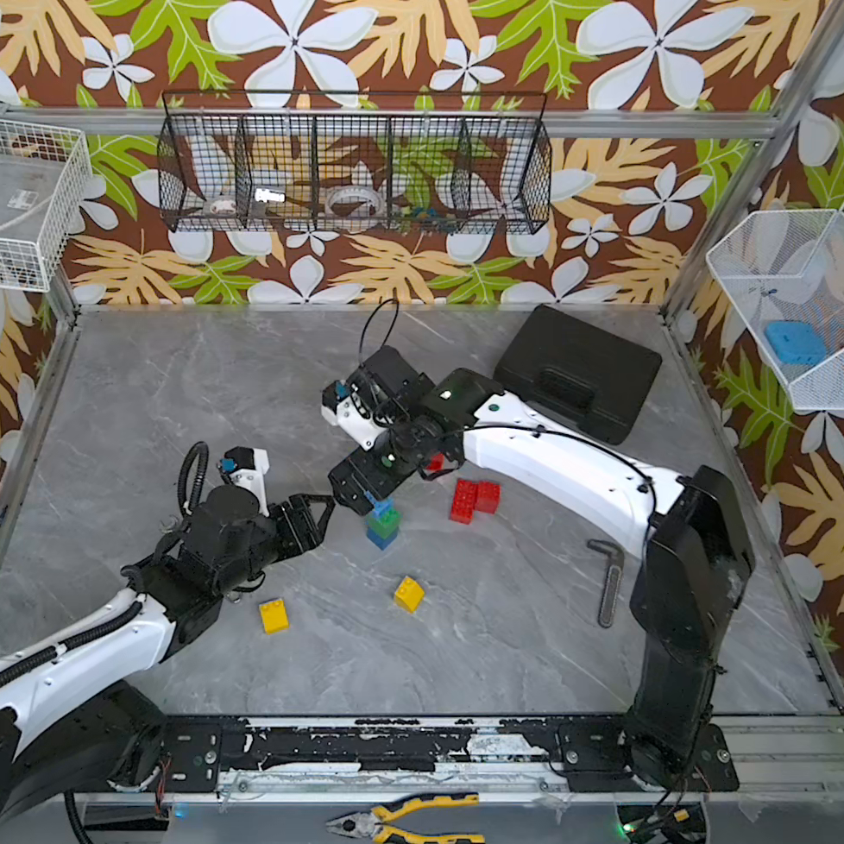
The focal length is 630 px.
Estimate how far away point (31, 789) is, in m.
0.520
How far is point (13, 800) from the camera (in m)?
0.499
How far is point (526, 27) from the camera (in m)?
0.857
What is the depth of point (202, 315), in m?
1.228
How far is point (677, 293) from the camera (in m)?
1.223
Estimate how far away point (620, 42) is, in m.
0.877
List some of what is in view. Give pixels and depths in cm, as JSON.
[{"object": "yellow square brick", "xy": [274, 614], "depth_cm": 84.7}, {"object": "yellow square brick", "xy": [410, 594], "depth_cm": 86.6}, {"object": "yellow handled pliers", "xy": [372, 825], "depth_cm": 70.4}, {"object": "black wire basket", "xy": [278, 163], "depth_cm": 101.0}, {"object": "blue object in basket", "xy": [795, 342], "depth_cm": 82.3}, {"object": "grey metal file tool", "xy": [614, 569], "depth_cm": 90.1}]
